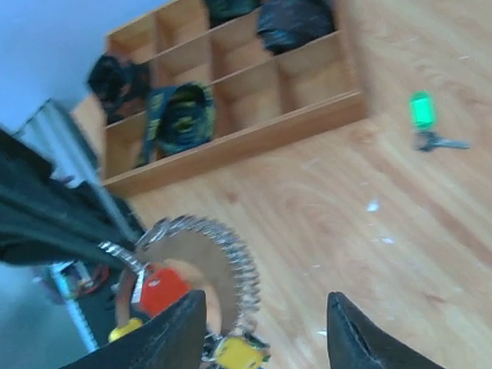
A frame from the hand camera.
Prompt: If a grasp were aimed at the exact centre of this view, on which side of the green-headed key at pixel <422, 106> would the gripper close, right or left?
Response: left

Prompt: Pushing the green-headed key at pixel <422, 106> from its right side in the image, would it travel toward the middle or the edge of the photo?
Response: the middle

